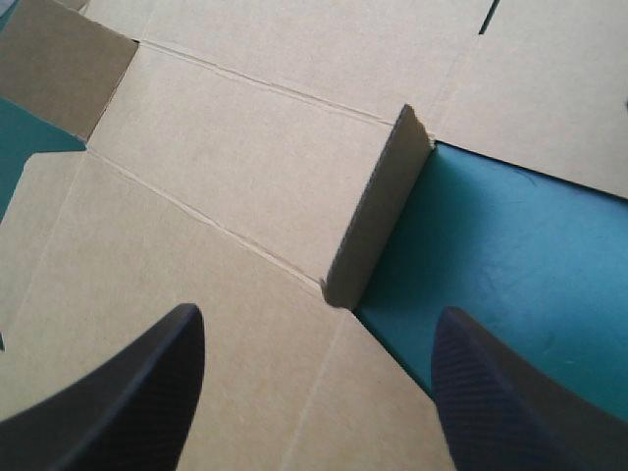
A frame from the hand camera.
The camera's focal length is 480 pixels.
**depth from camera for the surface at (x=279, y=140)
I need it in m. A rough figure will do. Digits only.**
0.32

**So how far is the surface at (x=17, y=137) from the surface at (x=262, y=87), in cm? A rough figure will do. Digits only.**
29

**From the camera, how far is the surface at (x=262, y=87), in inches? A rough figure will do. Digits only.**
13

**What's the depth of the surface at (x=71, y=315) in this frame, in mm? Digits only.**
388

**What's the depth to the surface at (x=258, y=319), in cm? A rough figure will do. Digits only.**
30

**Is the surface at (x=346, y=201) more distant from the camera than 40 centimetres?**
no

